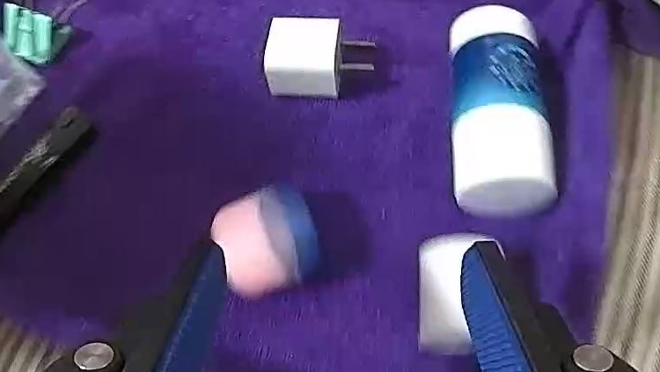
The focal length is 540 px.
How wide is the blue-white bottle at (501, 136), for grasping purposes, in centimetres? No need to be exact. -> 3cm.
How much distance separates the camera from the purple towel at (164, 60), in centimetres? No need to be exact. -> 25cm.
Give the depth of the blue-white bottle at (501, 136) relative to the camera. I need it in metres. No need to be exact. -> 0.18m.
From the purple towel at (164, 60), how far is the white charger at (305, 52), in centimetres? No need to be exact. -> 8cm.
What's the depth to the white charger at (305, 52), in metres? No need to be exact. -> 0.21m.
